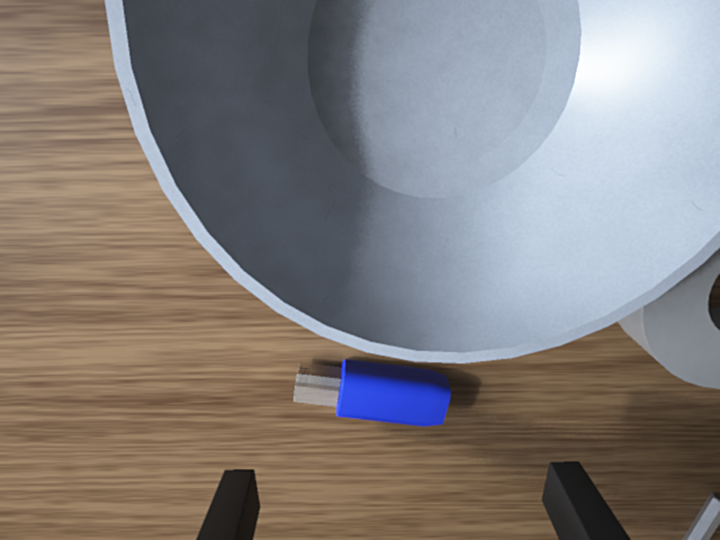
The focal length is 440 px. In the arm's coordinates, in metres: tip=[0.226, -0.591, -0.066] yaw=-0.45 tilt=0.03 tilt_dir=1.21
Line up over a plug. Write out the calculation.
Plug: at (376, 392)
Spot straight below the gripper: (393, 415)
Gap right in the picture: about -0.006 m
Gap up in the picture: about 0.009 m
Picture right, in the arm's axes = (cos(yaw), sin(yaw)) = (cos(-0.45), sin(-0.45)) = (0.900, -0.435)
Picture up, in the arm's axes = (-sin(yaw), cos(yaw)) = (0.435, 0.900)
Move = gap right * picture right + gap up * picture up = -0.006 * (0.900, -0.435) + 0.009 * (0.435, 0.900) = (-0.001, 0.011) m
Goal = tip + move = (0.226, -0.591) + (-0.001, 0.011) = (0.225, -0.580) m
Length of the move = sqrt((-0.001)^2 + 0.011^2) = 0.011 m
Lined up before moving (within 0.02 m)? 0.011 < 0.02, so yes
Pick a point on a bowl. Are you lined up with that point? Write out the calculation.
Bowl: at (435, 159)
Spot straight below the gripper: (393, 415)
Gap right in the picture: about 0.011 m
Gap up in the picture: about 0.082 m
Picture right, in the arm's axes = (cos(yaw), sin(yaw)) = (cos(-0.45), sin(-0.45)) = (0.900, -0.435)
Picture up, in the arm's axes = (-sin(yaw), cos(yaw)) = (0.435, 0.900)
Move = gap right * picture right + gap up * picture up = 0.011 * (0.900, -0.435) + 0.082 * (0.435, 0.900) = (0.046, 0.069) m
Goal = tip + move = (0.226, -0.591) + (0.046, 0.069) = (0.272, -0.522) m
Length of the move = sqrt(0.046^2 + 0.069^2) = 0.083 m
Lined up (within 0.02 m)? 0.083 >= 0.02, so no
